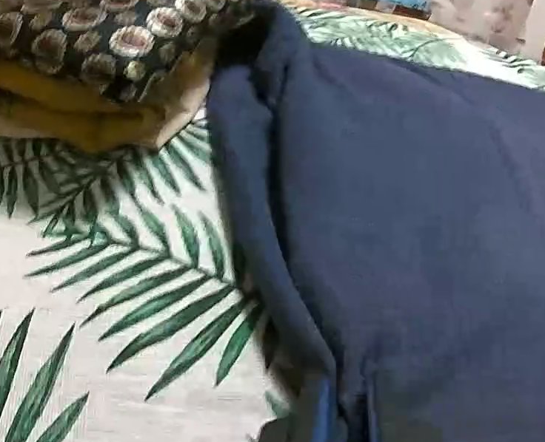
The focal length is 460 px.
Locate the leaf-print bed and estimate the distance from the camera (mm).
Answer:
(12, 368), 118 mm

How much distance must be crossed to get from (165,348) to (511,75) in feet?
1.234

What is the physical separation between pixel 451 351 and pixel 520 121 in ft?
0.622

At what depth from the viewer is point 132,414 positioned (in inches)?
4.47

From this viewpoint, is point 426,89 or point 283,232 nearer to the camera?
point 283,232

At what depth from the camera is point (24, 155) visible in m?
0.192

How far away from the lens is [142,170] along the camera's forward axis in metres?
0.191

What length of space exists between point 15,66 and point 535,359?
218 millimetres

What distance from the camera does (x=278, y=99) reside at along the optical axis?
0.707ft

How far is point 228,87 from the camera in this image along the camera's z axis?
236 millimetres

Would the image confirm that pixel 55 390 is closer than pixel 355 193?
Yes

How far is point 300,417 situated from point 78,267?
9.7 centimetres

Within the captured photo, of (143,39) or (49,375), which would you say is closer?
(49,375)

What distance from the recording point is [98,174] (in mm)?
187

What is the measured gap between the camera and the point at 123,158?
196 millimetres

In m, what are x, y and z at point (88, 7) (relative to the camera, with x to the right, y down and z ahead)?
(-0.073, -0.083, 0.153)

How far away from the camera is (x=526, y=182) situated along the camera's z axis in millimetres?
195

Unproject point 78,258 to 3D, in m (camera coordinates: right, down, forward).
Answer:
(-0.069, 0.011, 0.152)
